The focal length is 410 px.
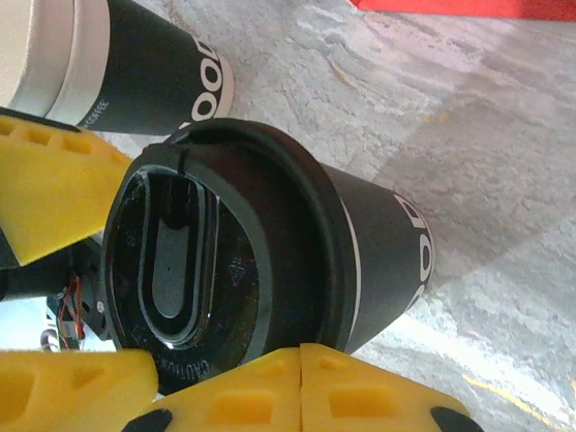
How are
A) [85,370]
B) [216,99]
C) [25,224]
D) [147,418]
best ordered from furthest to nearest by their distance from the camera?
[216,99] → [25,224] → [85,370] → [147,418]

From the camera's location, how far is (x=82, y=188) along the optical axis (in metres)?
0.148

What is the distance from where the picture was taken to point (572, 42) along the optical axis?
0.506 feet

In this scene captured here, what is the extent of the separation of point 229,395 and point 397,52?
184 millimetres

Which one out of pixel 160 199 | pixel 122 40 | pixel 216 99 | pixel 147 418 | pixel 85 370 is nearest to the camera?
pixel 147 418

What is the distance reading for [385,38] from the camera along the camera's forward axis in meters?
0.204

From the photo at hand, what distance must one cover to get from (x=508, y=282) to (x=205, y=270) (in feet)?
0.433

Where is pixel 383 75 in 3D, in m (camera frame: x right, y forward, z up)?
(0.049, 0.205, 0.072)

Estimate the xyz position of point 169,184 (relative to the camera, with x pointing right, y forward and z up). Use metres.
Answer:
(-0.032, 0.109, 0.008)

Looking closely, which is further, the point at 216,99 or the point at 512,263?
the point at 216,99

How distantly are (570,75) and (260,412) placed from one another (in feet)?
0.554

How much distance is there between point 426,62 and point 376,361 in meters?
0.150

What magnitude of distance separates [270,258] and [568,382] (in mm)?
143

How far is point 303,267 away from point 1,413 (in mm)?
64

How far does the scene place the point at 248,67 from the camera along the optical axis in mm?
264

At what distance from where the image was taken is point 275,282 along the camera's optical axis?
8.8 cm

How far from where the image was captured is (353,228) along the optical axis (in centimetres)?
10.5

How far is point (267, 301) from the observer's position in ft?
0.287

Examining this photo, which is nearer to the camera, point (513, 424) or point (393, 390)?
point (393, 390)

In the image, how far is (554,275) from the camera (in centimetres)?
15.7

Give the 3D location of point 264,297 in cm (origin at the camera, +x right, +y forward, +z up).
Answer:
(-0.5, 8.8, -1.8)

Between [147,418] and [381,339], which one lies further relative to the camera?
[381,339]

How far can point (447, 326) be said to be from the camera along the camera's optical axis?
0.183 meters
